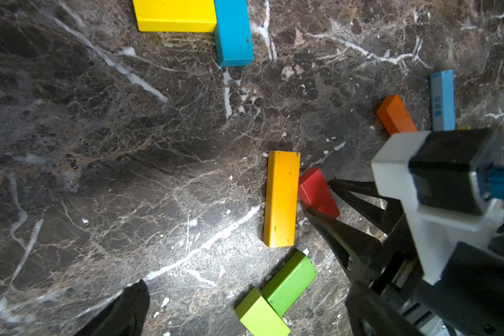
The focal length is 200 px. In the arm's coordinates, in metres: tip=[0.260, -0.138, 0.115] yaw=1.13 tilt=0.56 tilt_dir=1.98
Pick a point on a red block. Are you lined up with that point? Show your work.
Red block: at (312, 188)
Going straight down, the gripper lands at: (202, 228)
Gap right in the picture: about 0.115 m
Gap up in the picture: about 0.031 m
Picture right, in the arm's axes = (cos(yaw), sin(yaw)) = (cos(1.13), sin(1.13)) = (0.427, 0.904)
Picture up, in the arm's axes = (-sin(yaw), cos(yaw)) = (-0.904, 0.427)
Move = gap right * picture right + gap up * picture up = 0.115 * (0.427, 0.904) + 0.031 * (-0.904, 0.427) = (0.021, 0.117) m
Target = tip + move = (0.260, -0.138) + (0.021, 0.117) = (0.281, -0.021) m
Length of the move = sqrt(0.021^2 + 0.117^2) = 0.119 m
Lined up (within 0.02 m)? 0.119 >= 0.02, so no
